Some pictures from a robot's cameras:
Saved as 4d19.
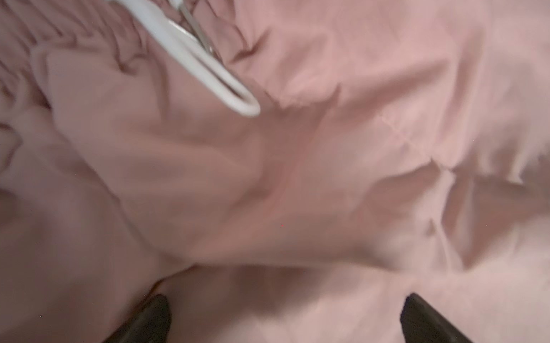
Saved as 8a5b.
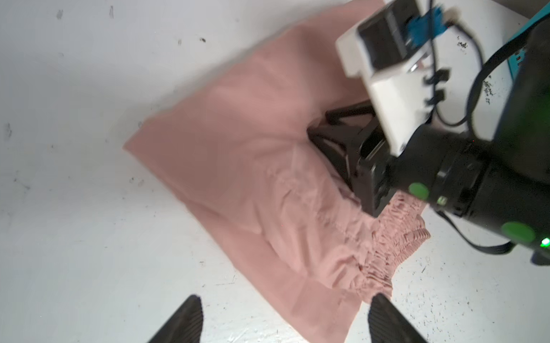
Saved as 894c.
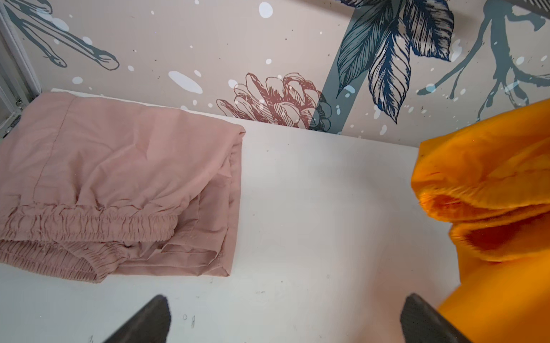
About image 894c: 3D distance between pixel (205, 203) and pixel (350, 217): 25.7 centimetres.
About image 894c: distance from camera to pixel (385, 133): 62.0 centimetres.
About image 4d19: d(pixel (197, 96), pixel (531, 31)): 20.3 centimetres.
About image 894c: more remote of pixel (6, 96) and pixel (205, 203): Pixel (6, 96).
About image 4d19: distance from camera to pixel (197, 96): 10.5 centimetres.
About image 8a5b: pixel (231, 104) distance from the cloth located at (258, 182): 7.6 centimetres.
